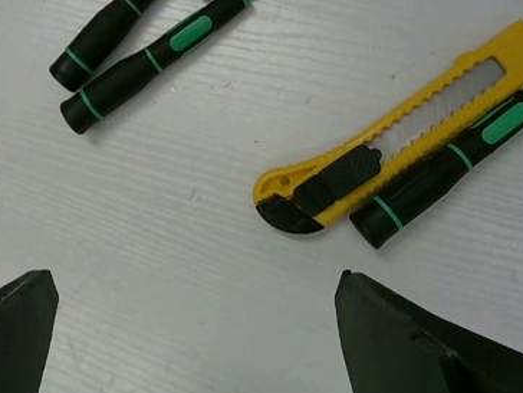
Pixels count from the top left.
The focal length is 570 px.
Hey, the gripper's getting a bit close to the yellow utility knife at <398, 136> — which way should it scoot sideways to line up? right
From the camera's view, does the gripper sit left or right of the black-green screwdriver at <461, 157>? left
